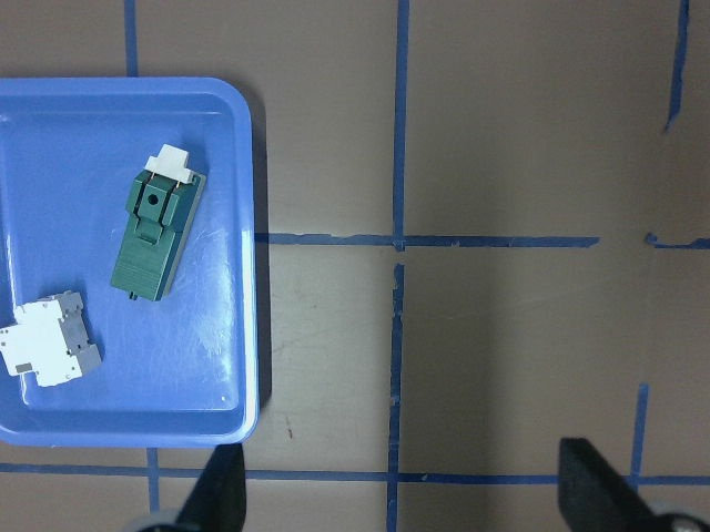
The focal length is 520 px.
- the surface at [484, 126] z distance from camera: 46.2 centimetres
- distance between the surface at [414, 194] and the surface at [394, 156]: 3.8 centimetres
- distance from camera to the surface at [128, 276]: 45.6 centimetres
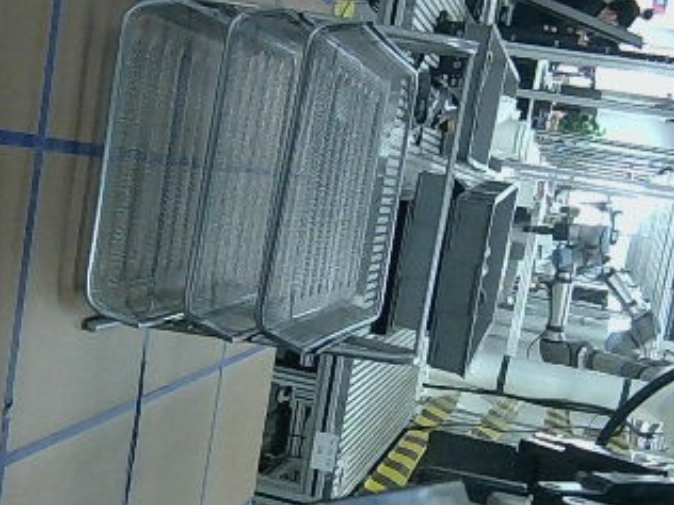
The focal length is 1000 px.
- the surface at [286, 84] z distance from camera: 85.5 centimetres
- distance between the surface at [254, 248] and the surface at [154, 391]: 23.3 centimetres
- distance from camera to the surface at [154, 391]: 100.0 centimetres
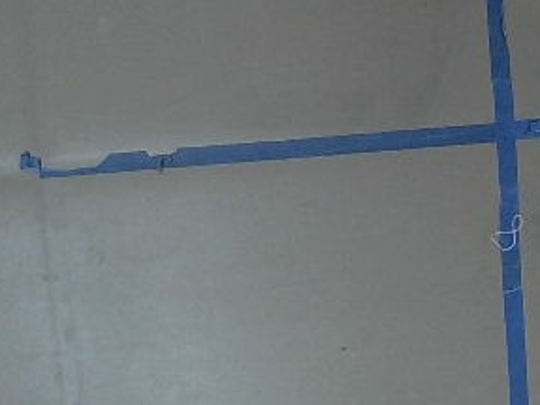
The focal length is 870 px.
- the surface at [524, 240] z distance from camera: 45.8 centimetres
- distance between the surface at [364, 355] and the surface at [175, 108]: 16.6 centimetres
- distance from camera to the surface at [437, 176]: 46.2 centimetres
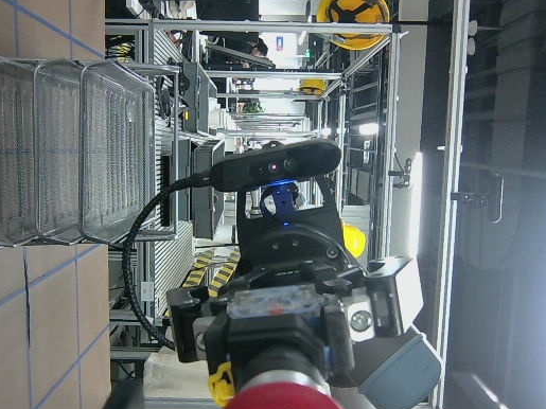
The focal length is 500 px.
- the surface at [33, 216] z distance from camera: 74.4 centimetres
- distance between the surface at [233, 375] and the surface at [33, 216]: 65.2 centimetres
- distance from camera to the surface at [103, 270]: 126.2 centimetres
